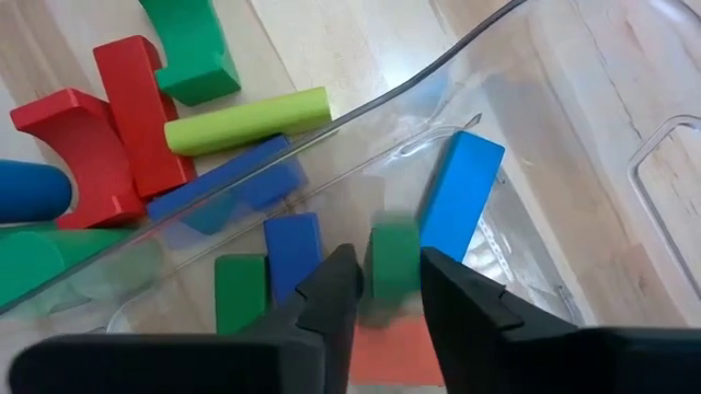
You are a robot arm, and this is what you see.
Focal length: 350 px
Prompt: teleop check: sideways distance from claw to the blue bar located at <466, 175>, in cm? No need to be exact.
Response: 4 centimeters right

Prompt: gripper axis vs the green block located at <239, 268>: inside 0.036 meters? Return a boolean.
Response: false

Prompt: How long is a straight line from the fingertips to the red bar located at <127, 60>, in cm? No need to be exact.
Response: approx. 16 centimeters

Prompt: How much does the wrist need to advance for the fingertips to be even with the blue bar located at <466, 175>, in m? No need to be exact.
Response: approx. 0.06 meters

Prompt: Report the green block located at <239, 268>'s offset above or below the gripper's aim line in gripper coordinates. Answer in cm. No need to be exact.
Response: 3 centimeters down

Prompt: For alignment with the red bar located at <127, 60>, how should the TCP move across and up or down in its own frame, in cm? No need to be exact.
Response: 12 centimeters left, then 6 centimeters up

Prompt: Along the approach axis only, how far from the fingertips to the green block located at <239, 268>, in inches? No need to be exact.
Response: approx. 2 inches

